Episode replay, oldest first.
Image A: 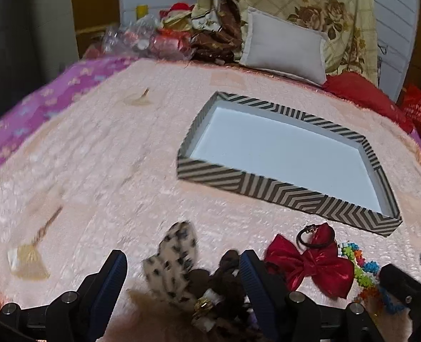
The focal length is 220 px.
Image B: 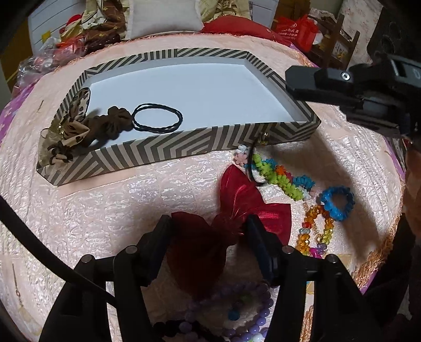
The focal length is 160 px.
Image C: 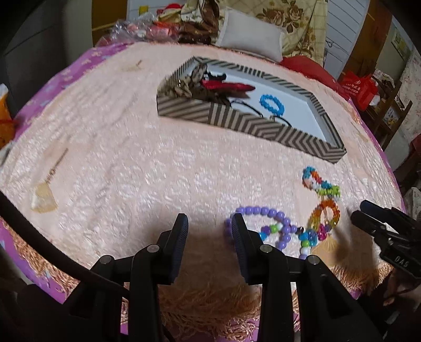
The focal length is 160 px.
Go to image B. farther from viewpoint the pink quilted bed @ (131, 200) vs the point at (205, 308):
The pink quilted bed @ (131, 200)
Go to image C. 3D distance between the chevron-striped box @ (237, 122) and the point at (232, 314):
228 millimetres
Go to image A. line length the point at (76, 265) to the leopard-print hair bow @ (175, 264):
110 millimetres
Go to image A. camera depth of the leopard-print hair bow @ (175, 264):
151 millimetres
